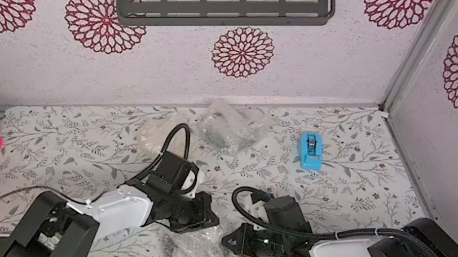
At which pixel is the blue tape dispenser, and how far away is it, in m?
(311, 145), 1.098 m
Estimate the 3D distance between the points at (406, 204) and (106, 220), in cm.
80.2
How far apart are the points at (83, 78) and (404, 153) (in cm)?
94.3
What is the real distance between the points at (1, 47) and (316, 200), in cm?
91.0
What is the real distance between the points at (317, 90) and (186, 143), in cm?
56.4
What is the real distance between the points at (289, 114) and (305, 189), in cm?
27.2
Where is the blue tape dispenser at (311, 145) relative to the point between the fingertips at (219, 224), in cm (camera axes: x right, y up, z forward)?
26.1, 17.6, 16.5
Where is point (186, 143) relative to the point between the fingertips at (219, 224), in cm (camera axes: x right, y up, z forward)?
-7.3, 17.9, -3.3
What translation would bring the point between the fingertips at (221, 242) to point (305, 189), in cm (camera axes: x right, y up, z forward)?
22.5, 10.8, 10.6
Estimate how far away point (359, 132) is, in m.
1.188
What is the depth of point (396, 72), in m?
1.192
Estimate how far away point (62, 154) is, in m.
1.137
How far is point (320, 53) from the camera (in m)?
1.155
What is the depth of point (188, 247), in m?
0.903
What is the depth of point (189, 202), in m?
0.850
